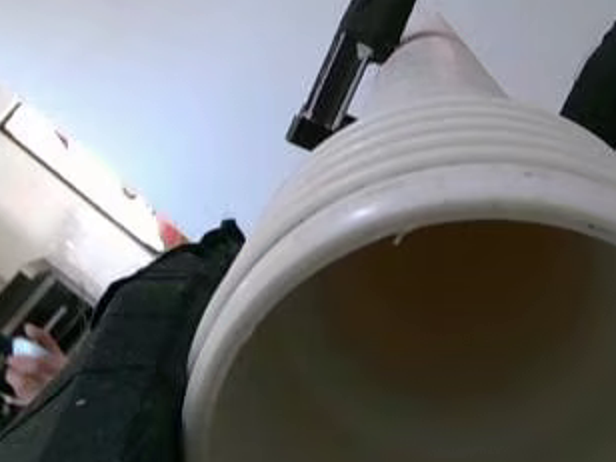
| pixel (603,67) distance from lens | 25.8 centimetres |
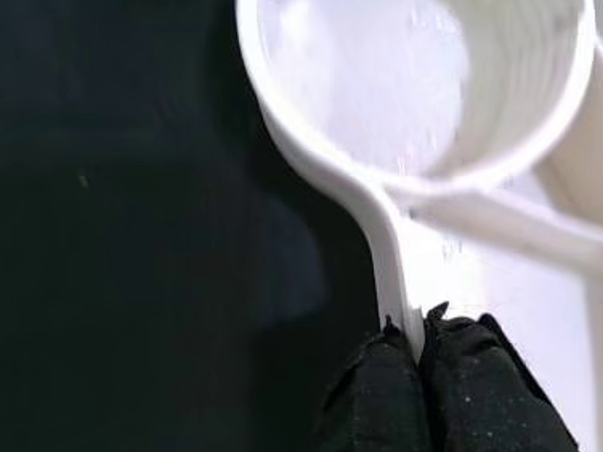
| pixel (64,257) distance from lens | 13.4 centimetres |
